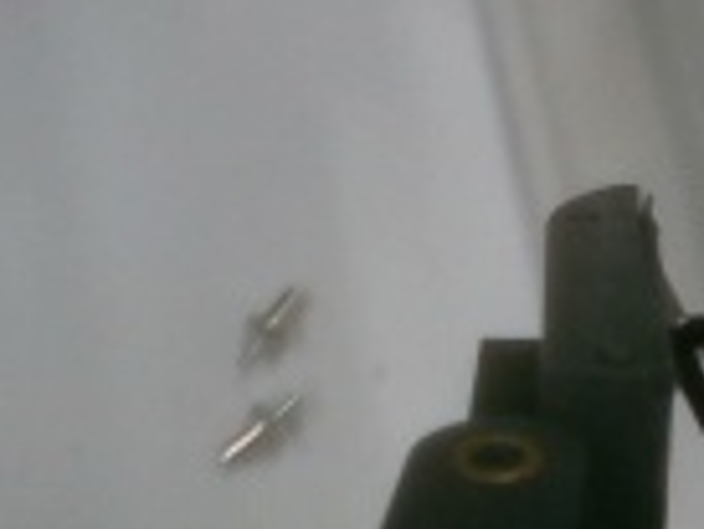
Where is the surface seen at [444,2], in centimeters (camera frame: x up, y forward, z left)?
(5.7, 24.0, -2.0)

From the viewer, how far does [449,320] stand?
0.22 meters

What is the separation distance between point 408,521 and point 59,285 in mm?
171

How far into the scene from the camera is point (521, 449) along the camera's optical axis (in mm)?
70

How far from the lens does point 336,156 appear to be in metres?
0.23

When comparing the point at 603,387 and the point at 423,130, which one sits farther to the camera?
the point at 423,130

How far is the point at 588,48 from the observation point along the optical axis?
0.23 m

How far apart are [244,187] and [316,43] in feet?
0.11

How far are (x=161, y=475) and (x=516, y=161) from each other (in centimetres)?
9.0

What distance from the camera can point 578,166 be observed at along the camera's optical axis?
22.8 centimetres

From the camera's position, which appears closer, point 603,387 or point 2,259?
point 603,387

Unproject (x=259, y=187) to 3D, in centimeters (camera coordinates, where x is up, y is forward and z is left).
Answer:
(1.6, 23.0, 1.7)

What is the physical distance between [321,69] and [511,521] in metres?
0.18

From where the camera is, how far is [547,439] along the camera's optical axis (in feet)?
0.23

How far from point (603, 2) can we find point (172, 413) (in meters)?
0.12

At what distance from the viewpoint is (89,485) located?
21.5cm

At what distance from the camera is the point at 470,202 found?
8.93 inches

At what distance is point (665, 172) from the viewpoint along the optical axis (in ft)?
0.74

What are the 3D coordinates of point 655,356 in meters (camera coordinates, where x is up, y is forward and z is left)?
(-0.007, 0.079, -0.022)

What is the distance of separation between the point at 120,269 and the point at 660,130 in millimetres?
112

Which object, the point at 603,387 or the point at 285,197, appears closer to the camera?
the point at 603,387
